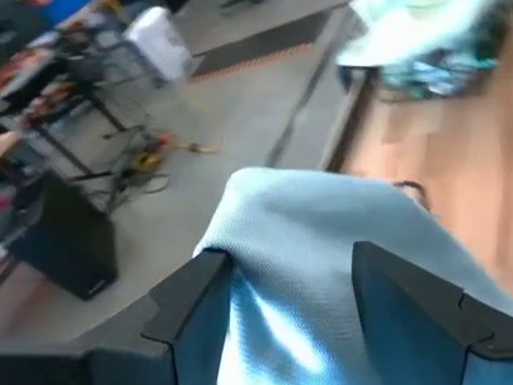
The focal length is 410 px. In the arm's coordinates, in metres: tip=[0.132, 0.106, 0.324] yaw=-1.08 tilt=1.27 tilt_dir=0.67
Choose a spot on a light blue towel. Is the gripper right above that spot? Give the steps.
Light blue towel: pixel (286, 261)
Where the gripper would land: (292, 258)
Offset right in the picture ≈ 0.000 m
Offset up in the picture ≈ -0.004 m
Picture right, in the arm's axes = (cos(yaw), sin(yaw)) = (cos(-1.08), sin(-1.08)) = (0.471, -0.882)
Picture up, in the arm's axes = (-sin(yaw), cos(yaw)) = (0.882, 0.471)
Move = offset right · picture right + offset up · picture up = 0.000 · (0.471, -0.882) + (-0.004) · (0.882, 0.471) = (-0.004, -0.002) m
New position = tip + move = (0.132, 0.106) + (-0.004, -0.002) = (0.128, 0.104) m
Length of the move = √((-0.004)² + (-0.002)²) = 0.004 m
Lined up (within 0.02 m)? 0.004 < 0.02, so yes
